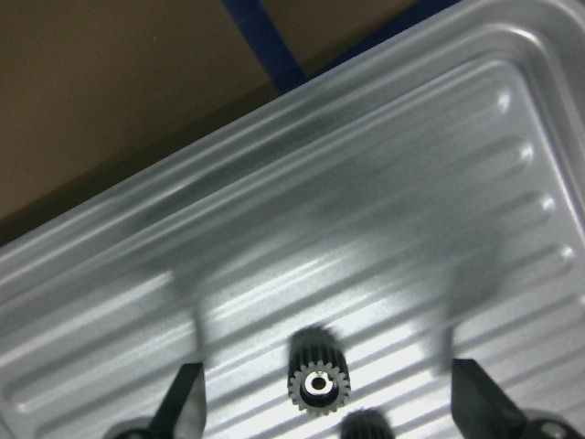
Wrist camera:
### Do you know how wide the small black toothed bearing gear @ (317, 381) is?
~2.1 centimeters.

